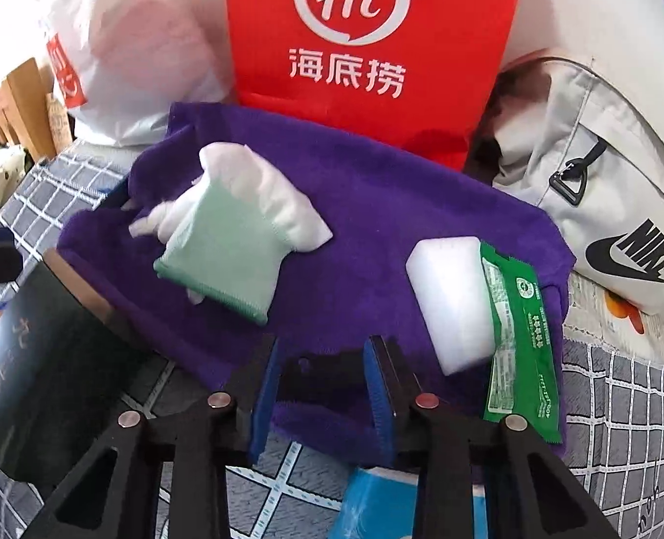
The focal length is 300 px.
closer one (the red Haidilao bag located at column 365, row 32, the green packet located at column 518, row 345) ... The green packet.
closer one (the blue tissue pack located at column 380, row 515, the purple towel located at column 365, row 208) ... The blue tissue pack.
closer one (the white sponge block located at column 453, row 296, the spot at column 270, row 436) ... The spot at column 270, row 436.
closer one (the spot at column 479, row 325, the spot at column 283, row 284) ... The spot at column 479, row 325.
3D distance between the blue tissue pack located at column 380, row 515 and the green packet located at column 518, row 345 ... 110 millimeters.
